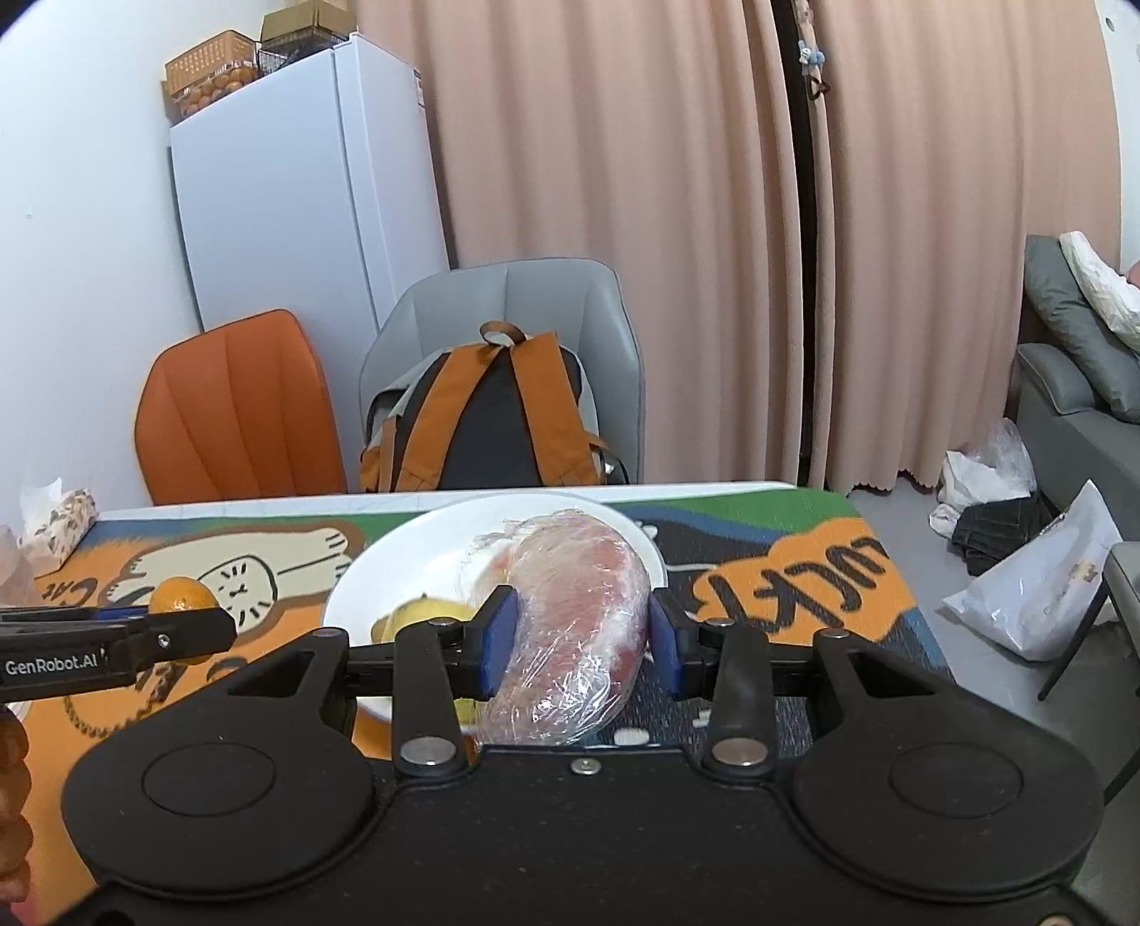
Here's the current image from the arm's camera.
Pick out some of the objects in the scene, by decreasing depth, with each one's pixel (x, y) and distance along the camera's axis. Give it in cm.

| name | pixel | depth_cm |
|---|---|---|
| white plastic bag | [1001, 469] | 135.8 |
| beige curtain | [650, 140] | 118.6 |
| orange chair | [241, 409] | 95.3 |
| white refrigerator | [308, 190] | 86.7 |
| gray chair | [578, 300] | 75.9 |
| backpack | [511, 409] | 69.8 |
| white plate | [430, 554] | 35.9 |
| orange fruit | [178, 593] | 16.7 |

